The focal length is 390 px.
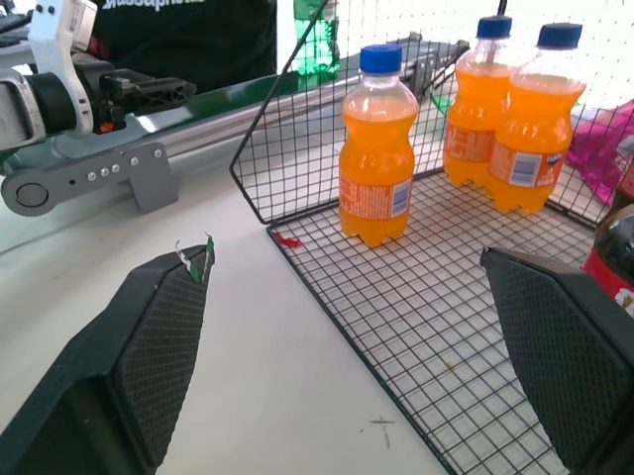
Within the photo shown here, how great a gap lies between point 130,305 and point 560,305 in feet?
0.25

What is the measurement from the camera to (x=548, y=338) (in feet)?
0.24

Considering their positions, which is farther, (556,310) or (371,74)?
(371,74)

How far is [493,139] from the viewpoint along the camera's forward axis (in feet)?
1.17

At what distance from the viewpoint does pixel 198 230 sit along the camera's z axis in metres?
0.38

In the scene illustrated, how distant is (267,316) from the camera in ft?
0.94

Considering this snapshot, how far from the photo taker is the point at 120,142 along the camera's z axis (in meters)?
0.38

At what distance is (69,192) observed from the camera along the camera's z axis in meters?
0.34

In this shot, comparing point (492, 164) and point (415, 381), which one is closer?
point (415, 381)

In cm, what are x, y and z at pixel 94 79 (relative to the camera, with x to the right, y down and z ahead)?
(-18.9, -13.6, 33.4)

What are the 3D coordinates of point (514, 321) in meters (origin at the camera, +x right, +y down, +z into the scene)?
(0.045, 0.019, 0.086)

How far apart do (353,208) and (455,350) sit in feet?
0.44

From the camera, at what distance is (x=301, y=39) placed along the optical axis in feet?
0.98

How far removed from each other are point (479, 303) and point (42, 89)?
0.38 m

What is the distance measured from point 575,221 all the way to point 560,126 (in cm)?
9.7

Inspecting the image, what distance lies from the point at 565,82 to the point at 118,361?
353 mm

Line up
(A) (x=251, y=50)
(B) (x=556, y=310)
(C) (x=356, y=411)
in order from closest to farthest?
1. (B) (x=556, y=310)
2. (C) (x=356, y=411)
3. (A) (x=251, y=50)

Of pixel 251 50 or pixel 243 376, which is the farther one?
pixel 251 50

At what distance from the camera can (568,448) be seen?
0.07 meters

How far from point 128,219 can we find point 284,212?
6.40 inches

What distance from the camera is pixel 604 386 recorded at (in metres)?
0.06

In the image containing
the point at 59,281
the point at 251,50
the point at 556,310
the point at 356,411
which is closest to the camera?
the point at 556,310

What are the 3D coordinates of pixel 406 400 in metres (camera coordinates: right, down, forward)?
(0.055, 0.097, 0.229)
